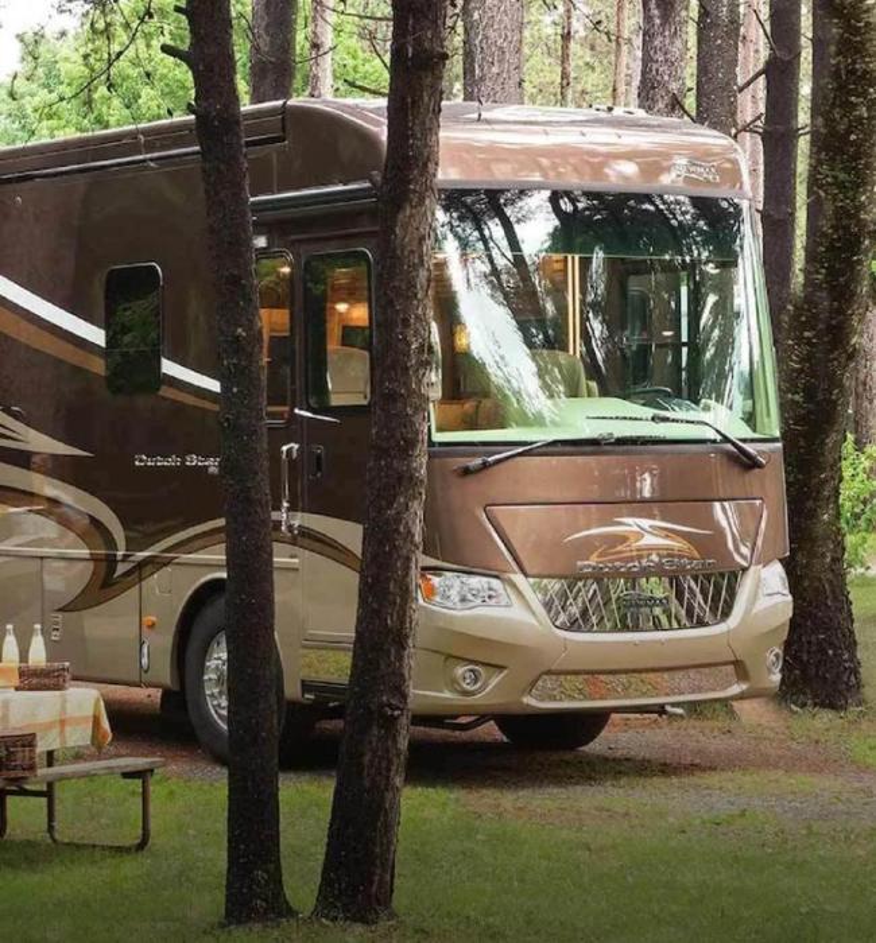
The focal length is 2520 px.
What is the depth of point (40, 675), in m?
10.102
